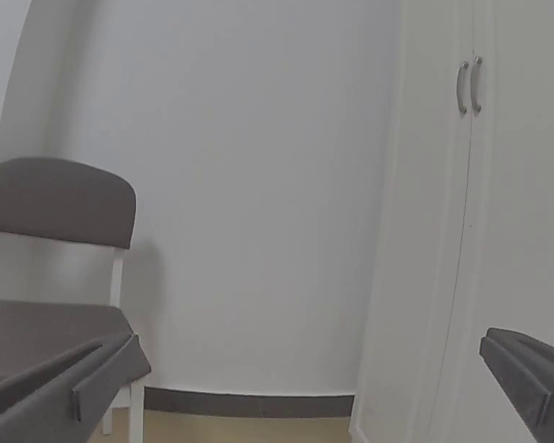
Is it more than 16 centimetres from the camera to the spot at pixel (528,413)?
nope

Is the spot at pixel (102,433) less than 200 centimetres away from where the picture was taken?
yep

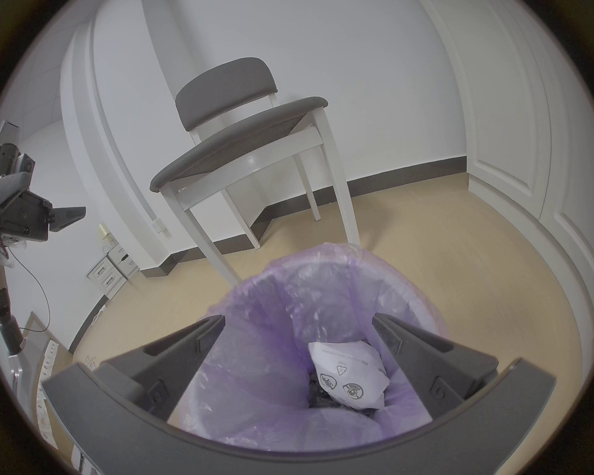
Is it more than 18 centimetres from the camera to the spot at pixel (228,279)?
yep

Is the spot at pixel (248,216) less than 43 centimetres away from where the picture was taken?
nope

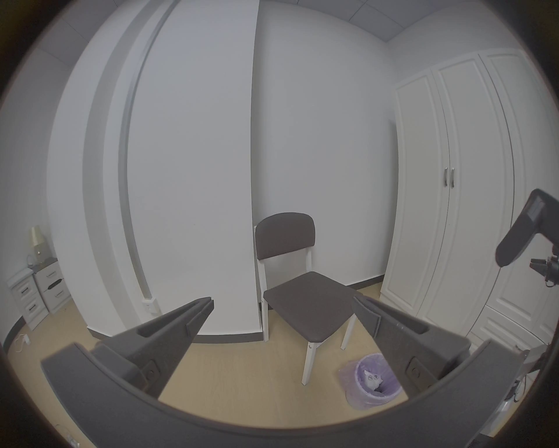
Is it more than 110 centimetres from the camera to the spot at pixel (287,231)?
nope

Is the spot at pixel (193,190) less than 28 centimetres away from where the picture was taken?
nope

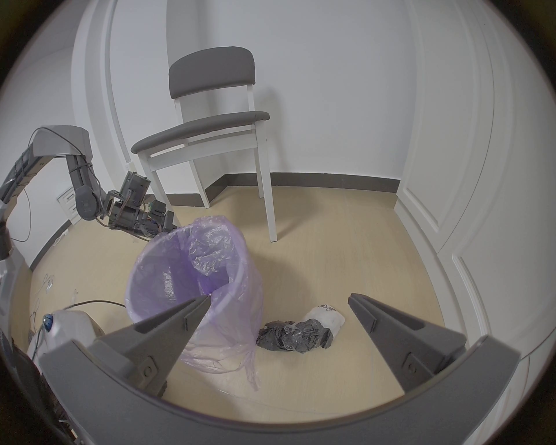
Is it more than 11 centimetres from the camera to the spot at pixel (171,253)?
yep

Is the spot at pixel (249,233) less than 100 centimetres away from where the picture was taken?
yep

